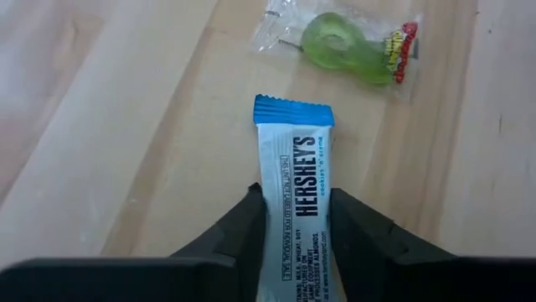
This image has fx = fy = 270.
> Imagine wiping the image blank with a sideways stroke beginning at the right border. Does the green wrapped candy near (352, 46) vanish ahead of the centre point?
yes
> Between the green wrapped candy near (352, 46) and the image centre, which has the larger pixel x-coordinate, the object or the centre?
the object
